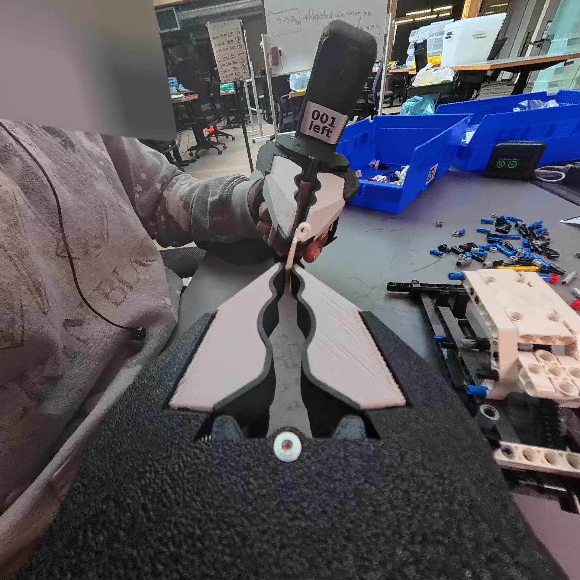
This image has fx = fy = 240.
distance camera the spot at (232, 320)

About 9.2 centimeters.

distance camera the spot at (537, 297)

About 13.7 centimeters.

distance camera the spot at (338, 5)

About 172.2 centimeters.

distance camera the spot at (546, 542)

About 12.6 centimeters.

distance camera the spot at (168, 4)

About 440.4 centimeters.

